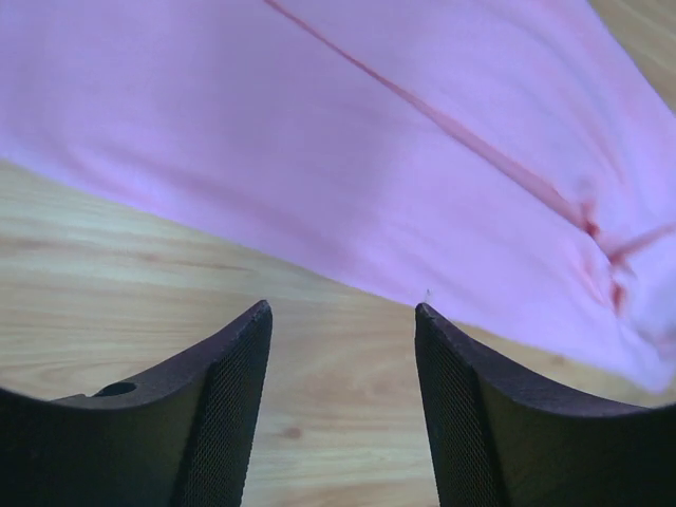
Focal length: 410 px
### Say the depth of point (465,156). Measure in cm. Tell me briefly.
From the lens, point (465,156) is about 26.3 centimeters away.

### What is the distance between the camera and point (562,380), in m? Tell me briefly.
The range from the camera to point (562,380) is 0.414 meters.

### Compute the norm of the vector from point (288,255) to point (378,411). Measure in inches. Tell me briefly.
Straight-line distance, point (288,255) to point (378,411): 6.7 inches.

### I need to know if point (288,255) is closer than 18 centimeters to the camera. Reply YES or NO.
NO

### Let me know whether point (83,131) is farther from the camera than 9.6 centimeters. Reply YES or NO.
YES

